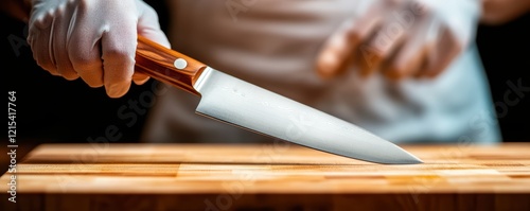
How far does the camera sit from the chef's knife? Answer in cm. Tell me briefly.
Maybe 87.7 centimeters.
